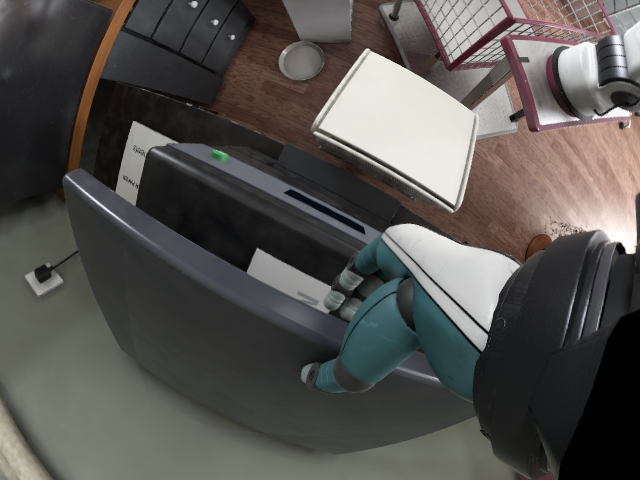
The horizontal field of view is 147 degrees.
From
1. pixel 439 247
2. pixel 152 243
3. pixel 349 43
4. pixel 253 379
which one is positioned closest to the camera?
pixel 439 247

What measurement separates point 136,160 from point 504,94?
5.181ft

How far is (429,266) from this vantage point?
3.04 inches

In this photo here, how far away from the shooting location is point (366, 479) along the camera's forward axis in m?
0.334

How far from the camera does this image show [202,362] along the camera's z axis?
0.208m

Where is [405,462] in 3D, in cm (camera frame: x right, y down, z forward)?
(19.9, 51.8, 39.3)

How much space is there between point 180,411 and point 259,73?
1444 millimetres

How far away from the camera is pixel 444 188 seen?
0.379 m

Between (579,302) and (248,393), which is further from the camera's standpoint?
(248,393)

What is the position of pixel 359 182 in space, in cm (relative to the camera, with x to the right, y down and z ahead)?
(7.7, -11.3, 47.6)

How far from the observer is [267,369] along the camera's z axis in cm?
17.6

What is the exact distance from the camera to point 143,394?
307mm

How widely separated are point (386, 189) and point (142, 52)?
1.269m

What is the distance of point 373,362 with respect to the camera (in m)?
0.088

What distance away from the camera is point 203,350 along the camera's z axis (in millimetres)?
189

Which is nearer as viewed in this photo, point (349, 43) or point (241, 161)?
point (241, 161)

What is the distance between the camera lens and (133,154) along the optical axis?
1.834ft

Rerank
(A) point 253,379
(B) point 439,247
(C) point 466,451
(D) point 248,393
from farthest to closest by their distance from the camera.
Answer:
(C) point 466,451
(D) point 248,393
(A) point 253,379
(B) point 439,247

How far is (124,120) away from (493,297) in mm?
894

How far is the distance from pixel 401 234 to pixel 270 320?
0.088 meters

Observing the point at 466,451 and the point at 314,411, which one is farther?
the point at 466,451

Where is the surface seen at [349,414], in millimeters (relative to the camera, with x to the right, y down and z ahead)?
(28, 168, 199)

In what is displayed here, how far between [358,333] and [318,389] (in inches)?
2.34
